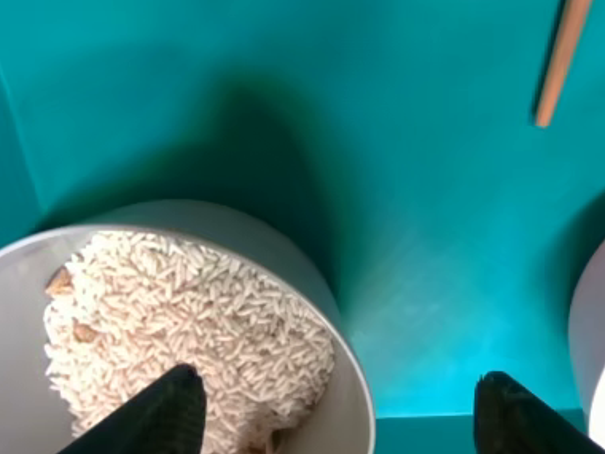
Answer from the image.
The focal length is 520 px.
Q: If the gripper moves 50 millimetres in the direction it points, is it still short of the rice at (161,305), or not?
1: No
2: Yes
A: 2
Q: In which lateral direction, left or right, does the rice at (161,305) sit relative to the gripper?
1: right
2: left
A: 2
